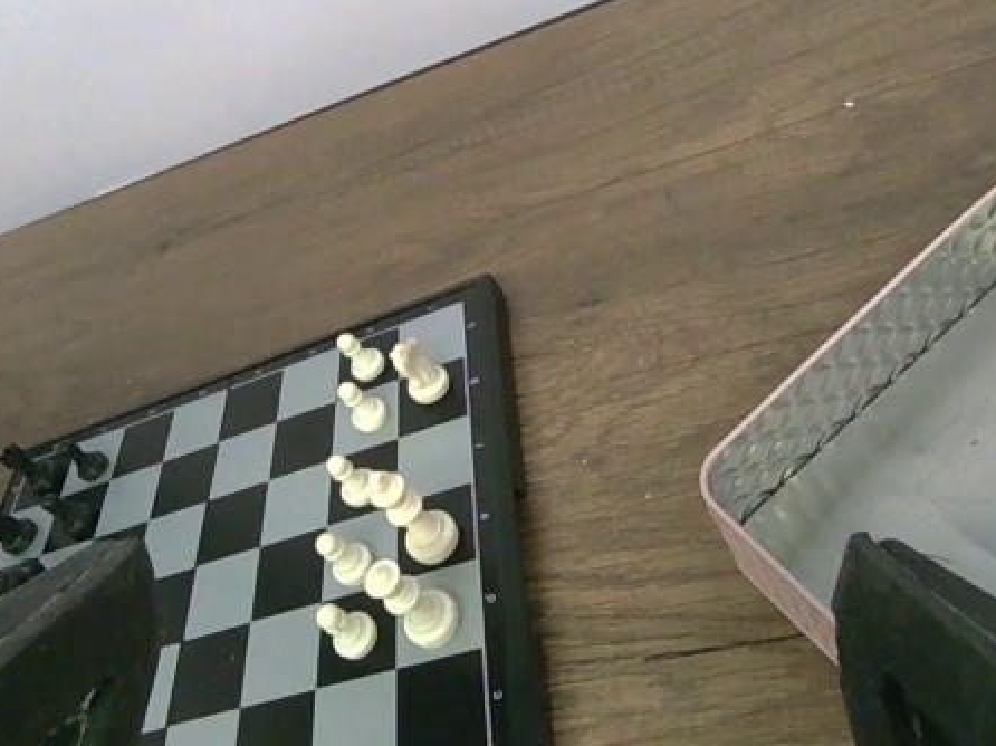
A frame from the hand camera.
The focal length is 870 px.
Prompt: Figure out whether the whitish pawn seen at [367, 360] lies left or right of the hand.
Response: left

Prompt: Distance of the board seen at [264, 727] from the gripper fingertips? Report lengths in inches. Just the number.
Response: 9.8

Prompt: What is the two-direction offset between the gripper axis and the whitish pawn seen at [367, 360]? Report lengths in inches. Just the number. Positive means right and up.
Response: [-2.2, -4.9]

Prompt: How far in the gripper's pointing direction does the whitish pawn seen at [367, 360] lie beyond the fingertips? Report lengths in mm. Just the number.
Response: 266

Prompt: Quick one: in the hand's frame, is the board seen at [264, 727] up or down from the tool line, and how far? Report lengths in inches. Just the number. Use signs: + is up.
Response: -7.7

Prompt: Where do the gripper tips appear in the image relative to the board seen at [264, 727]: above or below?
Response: above

